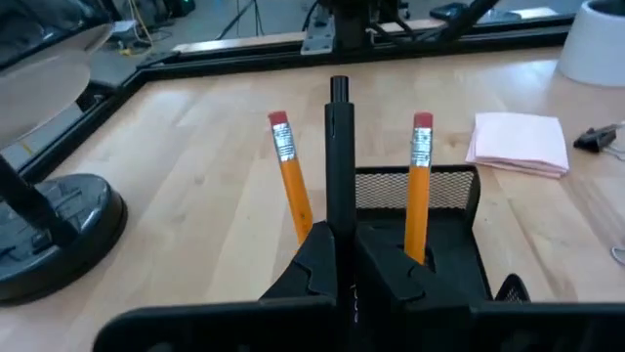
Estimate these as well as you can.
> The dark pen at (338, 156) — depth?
3.8 in
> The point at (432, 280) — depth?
2.6 in
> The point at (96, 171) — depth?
14.5 in
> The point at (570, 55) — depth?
15.0 in
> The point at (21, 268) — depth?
9.4 in
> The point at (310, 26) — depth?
22.9 in
